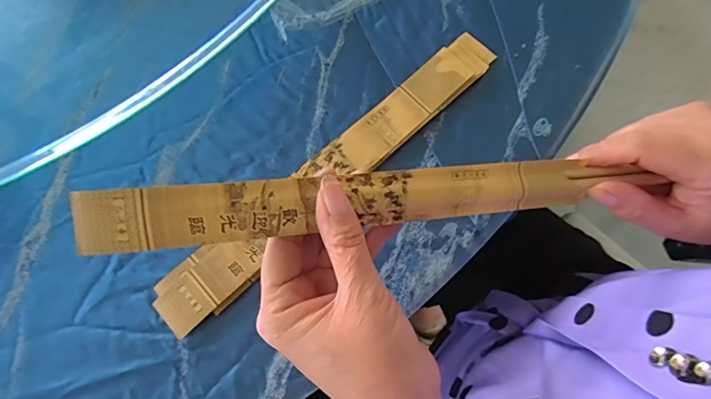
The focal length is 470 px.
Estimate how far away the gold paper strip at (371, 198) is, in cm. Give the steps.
Endpoints: (73, 225), (665, 182)
Physical size ≈ 30.3 cm
Size in pixels = √((665 - 73)² + (225 - 182)²) = 594 px
Distance = focal length × physical size / size in pixels = 470 × 30.3 / 594 = 24.0 cm
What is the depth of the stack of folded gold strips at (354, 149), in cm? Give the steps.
Endpoints: (163, 320), (486, 47)
Physical size ≈ 29.0 cm
Size in pixels = √((486 - 163)² + (320 - 47)²) = 423 px
Distance = focal length × physical size / size in pixels = 470 × 29.0 / 423 = 32.2 cm
